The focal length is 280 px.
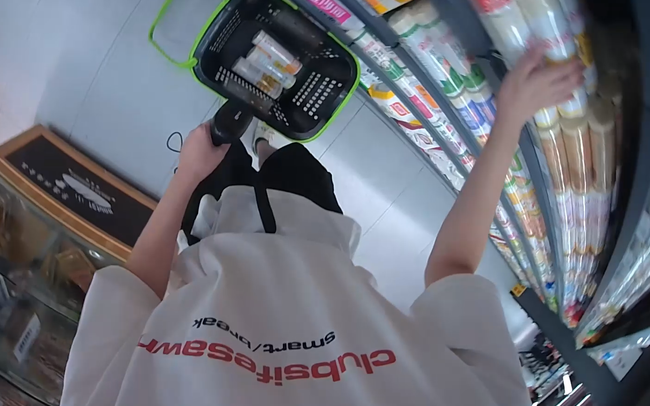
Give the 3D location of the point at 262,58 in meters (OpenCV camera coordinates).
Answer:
(-0.254, -0.609, 1.071)

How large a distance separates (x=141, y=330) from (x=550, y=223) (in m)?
1.070

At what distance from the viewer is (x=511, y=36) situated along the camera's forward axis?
0.928ft

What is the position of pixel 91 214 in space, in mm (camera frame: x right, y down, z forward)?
(-931, 79, 862)

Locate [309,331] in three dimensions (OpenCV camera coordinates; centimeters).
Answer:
(-1.3, 13.8, 28.0)

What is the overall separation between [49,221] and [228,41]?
41.21 inches

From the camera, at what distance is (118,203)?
104.5cm

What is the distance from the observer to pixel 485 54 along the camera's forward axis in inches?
14.11

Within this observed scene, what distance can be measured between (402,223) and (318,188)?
1.362 metres

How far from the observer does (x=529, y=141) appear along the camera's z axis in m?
0.475

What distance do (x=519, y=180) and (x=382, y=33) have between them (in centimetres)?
71.3

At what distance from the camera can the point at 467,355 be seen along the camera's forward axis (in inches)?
8.87

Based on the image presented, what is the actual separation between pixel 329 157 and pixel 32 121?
5.944 feet

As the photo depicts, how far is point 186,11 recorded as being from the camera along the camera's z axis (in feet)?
3.136

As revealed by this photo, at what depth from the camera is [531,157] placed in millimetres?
526

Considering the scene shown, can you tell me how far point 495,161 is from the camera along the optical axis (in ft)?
1.131

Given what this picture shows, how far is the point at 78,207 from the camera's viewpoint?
815 millimetres
